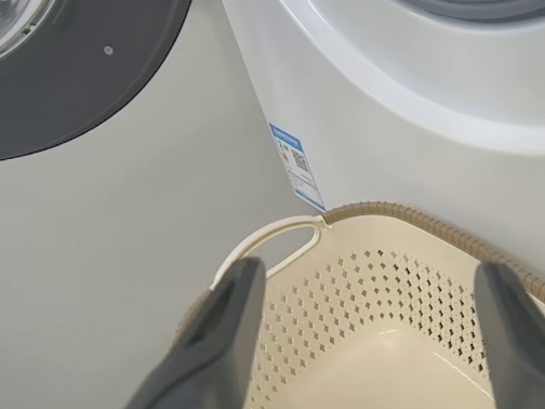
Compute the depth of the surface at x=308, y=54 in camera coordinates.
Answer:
0.437 metres
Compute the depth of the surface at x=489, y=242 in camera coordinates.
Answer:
0.366 metres
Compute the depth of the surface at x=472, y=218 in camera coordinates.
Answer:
0.368 metres
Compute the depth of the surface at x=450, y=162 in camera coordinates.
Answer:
0.355 metres
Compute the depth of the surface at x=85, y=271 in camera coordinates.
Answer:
0.709 metres
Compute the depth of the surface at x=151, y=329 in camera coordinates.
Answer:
0.594 metres
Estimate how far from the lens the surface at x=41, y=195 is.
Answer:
0.887 metres
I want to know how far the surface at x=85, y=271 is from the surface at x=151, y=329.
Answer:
0.163 metres
